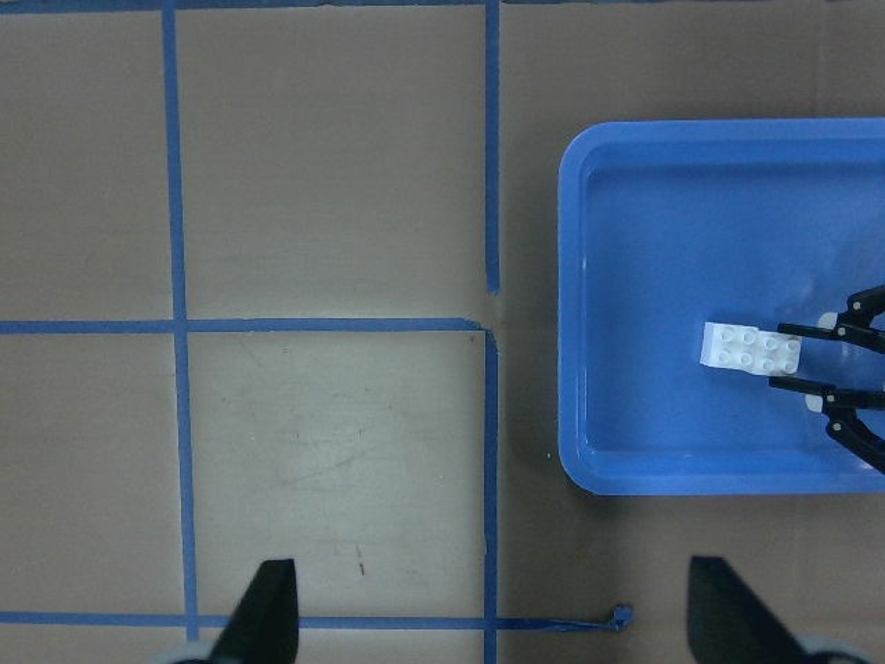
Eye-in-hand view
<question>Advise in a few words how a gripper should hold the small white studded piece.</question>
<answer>Grip opposite sides gently and squarely.</answer>
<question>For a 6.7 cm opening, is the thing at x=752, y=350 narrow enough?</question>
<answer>Yes</answer>
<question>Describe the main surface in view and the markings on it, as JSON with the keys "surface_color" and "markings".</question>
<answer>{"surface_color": "greyish brown", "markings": "grid of blue tape lines"}</answer>
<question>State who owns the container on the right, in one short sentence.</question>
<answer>I can't tell from the photo who owns it.</answer>
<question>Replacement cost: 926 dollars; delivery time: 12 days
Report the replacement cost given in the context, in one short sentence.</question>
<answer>The replacement cost is 926 dollars.</answer>
